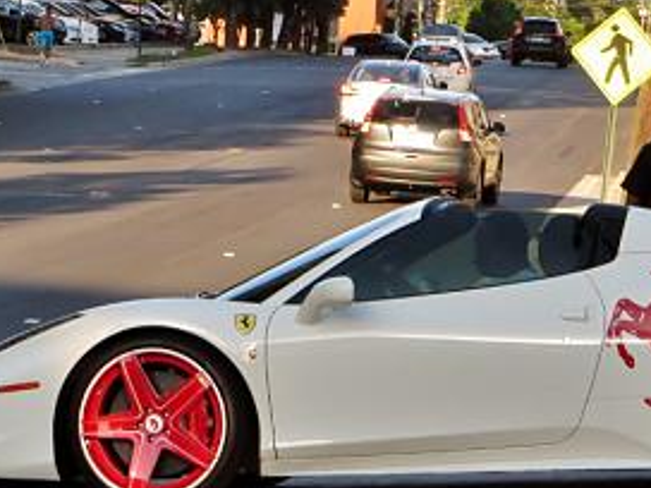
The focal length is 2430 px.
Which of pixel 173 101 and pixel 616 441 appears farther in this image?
pixel 173 101

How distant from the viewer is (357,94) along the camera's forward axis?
144ft

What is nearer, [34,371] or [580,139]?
[34,371]

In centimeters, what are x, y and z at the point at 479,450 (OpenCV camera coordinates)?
(62, 84, 984)

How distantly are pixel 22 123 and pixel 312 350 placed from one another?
1510 inches

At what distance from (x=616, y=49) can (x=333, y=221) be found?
635 cm

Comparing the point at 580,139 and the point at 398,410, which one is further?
the point at 580,139

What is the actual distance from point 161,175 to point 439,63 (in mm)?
23571

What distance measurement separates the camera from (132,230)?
88.3 feet

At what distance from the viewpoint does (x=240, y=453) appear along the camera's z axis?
986 centimetres

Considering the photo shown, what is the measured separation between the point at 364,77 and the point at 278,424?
3423 cm

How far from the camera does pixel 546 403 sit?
9.79 metres

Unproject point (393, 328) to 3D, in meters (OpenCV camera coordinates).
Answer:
(0.28, 0.34, 9.87)

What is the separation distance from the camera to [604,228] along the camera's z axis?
33.2 ft

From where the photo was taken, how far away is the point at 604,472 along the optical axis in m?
10.8

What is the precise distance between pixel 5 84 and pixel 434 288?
164 ft

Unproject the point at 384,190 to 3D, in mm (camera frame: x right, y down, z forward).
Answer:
(778, -715, 32296)

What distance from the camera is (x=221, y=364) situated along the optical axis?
9905 millimetres

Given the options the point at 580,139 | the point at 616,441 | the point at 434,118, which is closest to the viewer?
the point at 616,441

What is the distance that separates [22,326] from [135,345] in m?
7.64

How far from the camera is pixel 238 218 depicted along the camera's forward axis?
95.9 ft

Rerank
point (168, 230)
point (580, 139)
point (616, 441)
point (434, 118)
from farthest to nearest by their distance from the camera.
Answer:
point (580, 139) → point (434, 118) → point (168, 230) → point (616, 441)

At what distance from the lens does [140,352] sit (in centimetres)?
995
